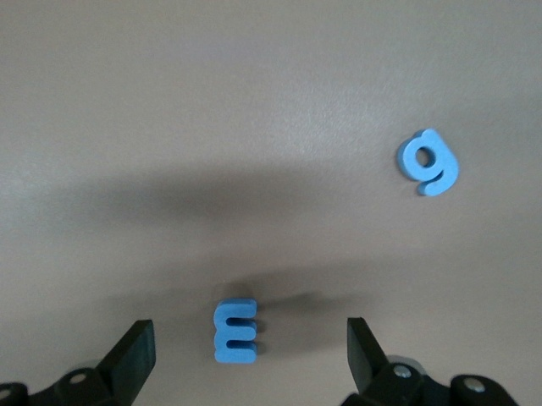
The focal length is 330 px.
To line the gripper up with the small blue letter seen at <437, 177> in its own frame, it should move 10cm right and 7cm up.
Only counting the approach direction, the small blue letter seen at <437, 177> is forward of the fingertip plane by 2cm.
